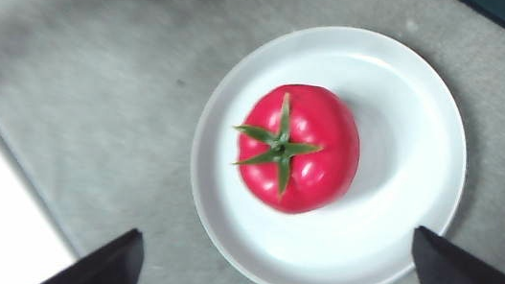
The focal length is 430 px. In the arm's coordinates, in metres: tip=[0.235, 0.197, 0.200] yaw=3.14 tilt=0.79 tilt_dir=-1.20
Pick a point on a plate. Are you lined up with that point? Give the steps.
Plate: at (414, 101)
Where the gripper would land if lowered vertically: (366, 271)
Gap right in the picture ≈ 0.039 m
Gap up in the picture ≈ 0.109 m
Picture right, in the arm's axes = (cos(yaw), sin(yaw)) = (cos(3.14), sin(3.14)) = (-1.000, 0.002)
Picture up, in the arm's axes = (-sin(yaw), cos(yaw)) = (-0.002, -1.000)
Move = gap right × picture right + gap up × picture up = 0.039 × (-1.000, 0.002) + 0.109 × (-0.002, -1.000) = (-0.039, -0.109) m
Target = tip + move = (0.235, 0.197) + (-0.039, -0.109) = (0.196, 0.088) m
Distance to move = √((-0.039)² + (-0.109)²) = 0.116 m
Lined up (within 0.02 m)? 0.116 ≥ 0.02, so no
